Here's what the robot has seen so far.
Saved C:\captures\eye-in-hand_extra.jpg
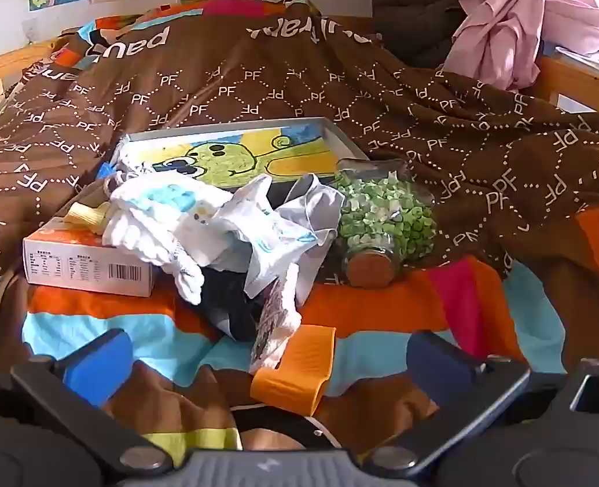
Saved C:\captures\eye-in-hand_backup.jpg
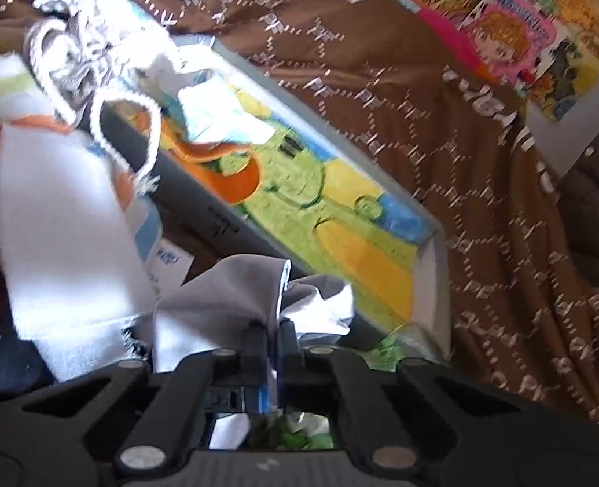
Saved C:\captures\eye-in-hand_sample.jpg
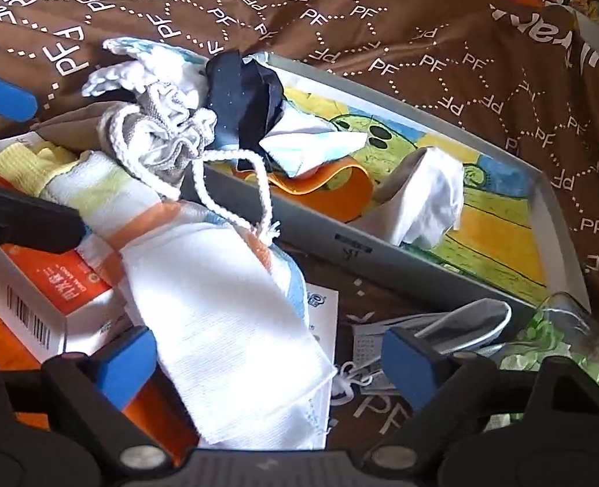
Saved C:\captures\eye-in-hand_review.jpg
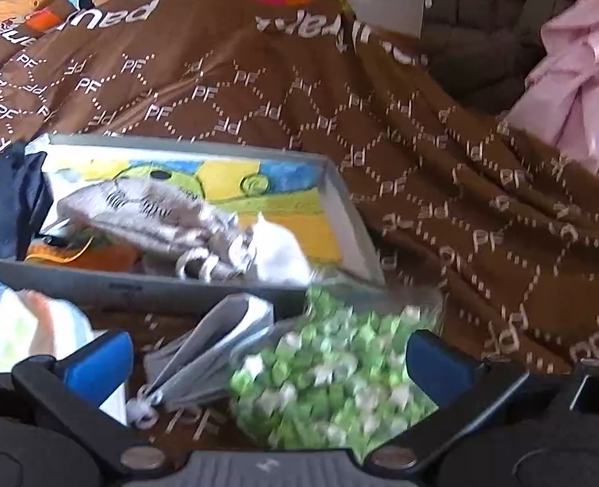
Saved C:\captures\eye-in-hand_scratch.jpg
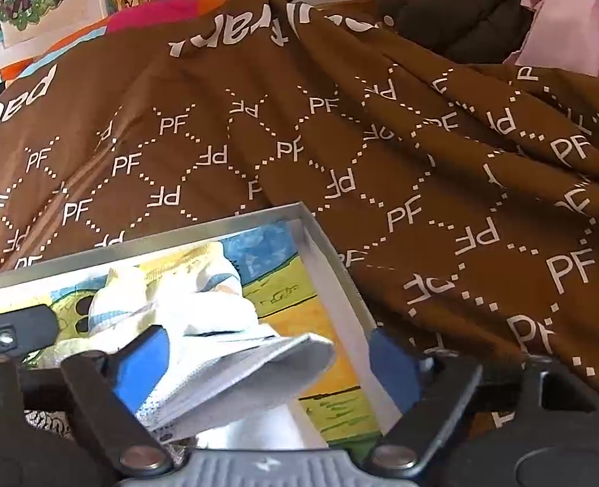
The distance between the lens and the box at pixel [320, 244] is 303 mm.
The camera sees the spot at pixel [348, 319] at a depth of 249 mm.
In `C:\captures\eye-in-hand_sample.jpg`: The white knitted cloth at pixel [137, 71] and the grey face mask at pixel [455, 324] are 245 mm apart.
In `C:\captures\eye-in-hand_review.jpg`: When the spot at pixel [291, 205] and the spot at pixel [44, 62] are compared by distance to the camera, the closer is the spot at pixel [291, 205].
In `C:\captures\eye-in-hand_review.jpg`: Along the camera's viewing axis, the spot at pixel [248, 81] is 601 mm out.
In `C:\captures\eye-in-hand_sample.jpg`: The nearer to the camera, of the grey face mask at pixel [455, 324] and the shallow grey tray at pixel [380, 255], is the grey face mask.
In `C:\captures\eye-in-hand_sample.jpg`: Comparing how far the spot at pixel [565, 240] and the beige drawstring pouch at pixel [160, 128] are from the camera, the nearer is the beige drawstring pouch at pixel [160, 128].
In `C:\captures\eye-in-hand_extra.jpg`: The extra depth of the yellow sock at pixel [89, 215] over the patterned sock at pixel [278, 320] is 63 mm.
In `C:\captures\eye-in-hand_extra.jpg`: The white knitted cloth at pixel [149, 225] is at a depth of 350 mm.
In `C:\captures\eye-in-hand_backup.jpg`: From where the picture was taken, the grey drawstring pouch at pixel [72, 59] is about 167 mm away.
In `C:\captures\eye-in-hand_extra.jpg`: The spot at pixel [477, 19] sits 648 mm from the camera.
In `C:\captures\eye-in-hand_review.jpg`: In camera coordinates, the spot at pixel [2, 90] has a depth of 451 mm.
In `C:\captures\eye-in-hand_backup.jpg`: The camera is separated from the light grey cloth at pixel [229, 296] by 133 mm.
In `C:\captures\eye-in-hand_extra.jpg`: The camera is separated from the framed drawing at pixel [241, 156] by 657 mm.
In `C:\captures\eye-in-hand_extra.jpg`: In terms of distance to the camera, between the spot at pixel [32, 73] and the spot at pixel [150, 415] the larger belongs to the spot at pixel [32, 73].
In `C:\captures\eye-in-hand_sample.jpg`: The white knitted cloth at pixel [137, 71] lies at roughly 253 mm from the camera.
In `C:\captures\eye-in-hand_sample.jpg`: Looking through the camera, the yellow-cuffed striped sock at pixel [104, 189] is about 167 mm away.
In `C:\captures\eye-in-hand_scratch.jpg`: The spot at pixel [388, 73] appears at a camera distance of 397 mm.
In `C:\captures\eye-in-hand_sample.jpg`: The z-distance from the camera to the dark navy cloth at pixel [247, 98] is 280 mm.
